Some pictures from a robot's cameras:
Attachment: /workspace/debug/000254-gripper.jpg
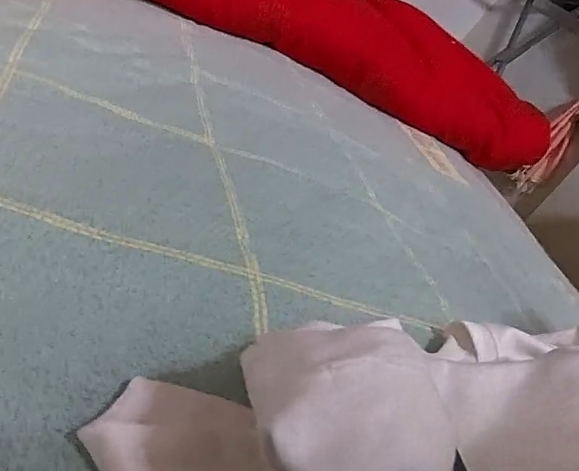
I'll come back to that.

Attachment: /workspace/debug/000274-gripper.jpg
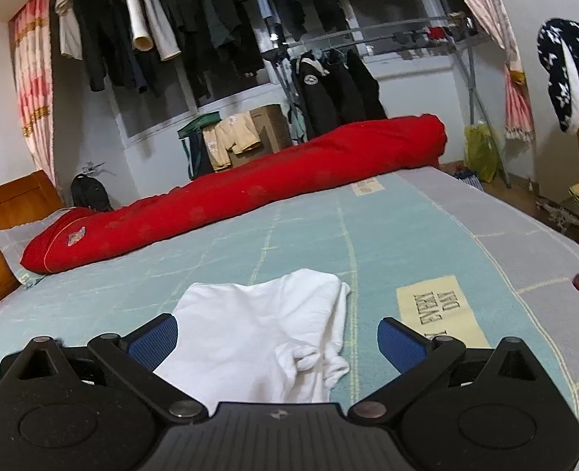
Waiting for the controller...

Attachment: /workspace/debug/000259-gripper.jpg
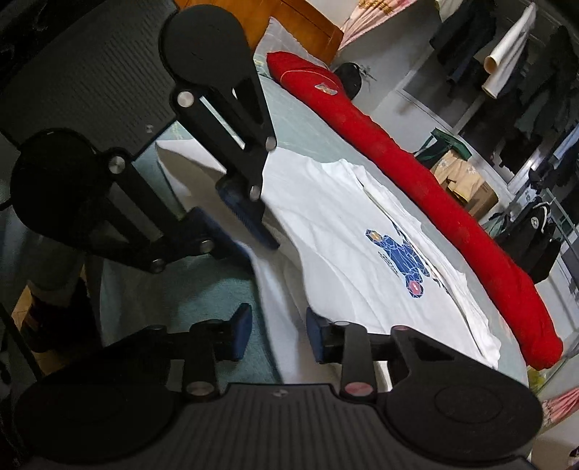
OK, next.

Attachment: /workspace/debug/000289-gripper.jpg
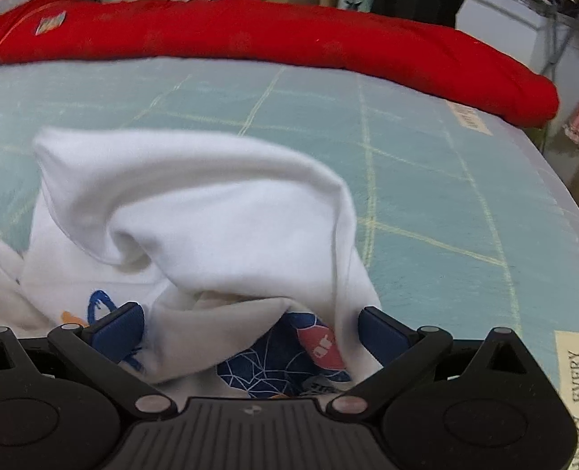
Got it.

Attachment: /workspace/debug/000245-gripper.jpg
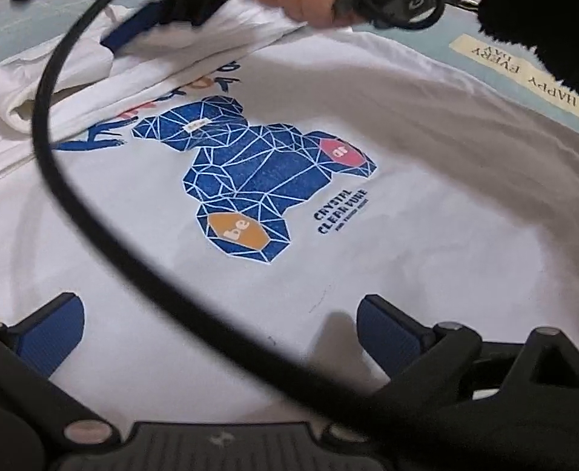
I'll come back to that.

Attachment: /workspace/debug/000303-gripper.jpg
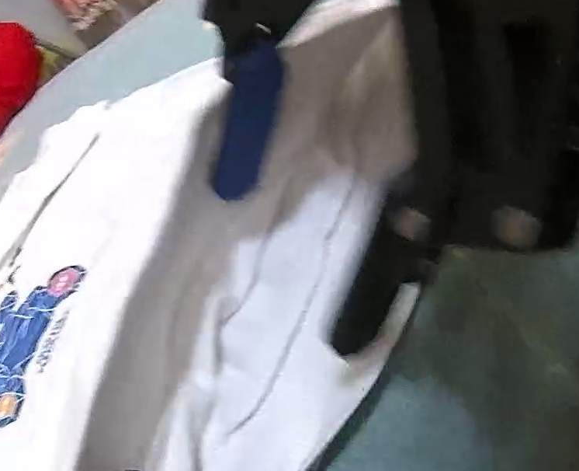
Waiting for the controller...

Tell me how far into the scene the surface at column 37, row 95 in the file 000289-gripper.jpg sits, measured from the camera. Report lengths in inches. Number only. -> 18.2
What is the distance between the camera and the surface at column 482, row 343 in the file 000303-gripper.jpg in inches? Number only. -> 5.9
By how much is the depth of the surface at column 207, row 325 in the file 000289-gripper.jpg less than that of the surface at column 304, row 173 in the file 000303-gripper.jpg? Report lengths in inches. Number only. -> 4.7
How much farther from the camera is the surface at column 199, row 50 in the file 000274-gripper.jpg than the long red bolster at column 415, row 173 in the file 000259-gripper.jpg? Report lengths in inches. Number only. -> 58.1
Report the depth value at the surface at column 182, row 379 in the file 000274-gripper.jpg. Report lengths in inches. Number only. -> 10.9
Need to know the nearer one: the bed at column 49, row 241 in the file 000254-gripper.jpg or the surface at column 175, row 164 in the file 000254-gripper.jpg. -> bed at column 49, row 241 in the file 000254-gripper.jpg
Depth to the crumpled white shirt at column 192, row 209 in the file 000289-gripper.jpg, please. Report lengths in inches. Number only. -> 4.3
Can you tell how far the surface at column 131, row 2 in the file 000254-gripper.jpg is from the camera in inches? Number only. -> 22.1
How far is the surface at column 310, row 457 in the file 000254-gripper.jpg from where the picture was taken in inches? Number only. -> 4.2
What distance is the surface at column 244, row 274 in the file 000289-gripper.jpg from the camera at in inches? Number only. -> 4.3
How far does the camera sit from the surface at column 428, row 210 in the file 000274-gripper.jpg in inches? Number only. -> 21.1
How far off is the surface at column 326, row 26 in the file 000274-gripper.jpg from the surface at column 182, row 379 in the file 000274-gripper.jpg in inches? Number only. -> 104.6
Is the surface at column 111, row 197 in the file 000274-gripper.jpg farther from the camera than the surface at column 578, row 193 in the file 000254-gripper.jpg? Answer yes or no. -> yes
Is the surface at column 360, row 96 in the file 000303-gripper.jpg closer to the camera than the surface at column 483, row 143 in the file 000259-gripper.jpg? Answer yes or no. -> yes
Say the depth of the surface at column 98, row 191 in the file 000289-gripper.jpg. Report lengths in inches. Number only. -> 4.0
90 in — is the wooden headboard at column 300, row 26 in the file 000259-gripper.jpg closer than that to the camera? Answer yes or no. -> yes
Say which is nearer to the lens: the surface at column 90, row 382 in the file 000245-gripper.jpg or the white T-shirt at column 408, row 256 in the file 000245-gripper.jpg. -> surface at column 90, row 382 in the file 000245-gripper.jpg
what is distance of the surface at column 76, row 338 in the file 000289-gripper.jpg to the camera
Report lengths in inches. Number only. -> 2.9
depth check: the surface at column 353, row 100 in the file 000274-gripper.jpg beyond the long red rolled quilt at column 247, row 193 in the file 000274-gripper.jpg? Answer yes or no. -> yes
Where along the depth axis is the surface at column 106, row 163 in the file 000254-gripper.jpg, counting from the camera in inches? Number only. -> 11.4
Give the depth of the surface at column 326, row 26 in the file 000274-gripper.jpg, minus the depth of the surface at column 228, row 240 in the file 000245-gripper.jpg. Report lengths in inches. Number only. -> 76.9
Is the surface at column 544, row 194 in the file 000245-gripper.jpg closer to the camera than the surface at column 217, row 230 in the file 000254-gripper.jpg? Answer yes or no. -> yes
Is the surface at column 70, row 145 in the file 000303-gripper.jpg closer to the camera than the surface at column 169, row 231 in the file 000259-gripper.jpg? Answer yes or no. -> no
